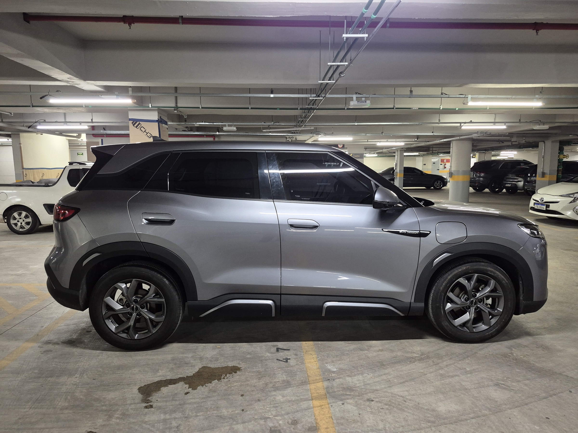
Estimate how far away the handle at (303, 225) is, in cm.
288.7
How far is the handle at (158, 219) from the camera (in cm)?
284.4
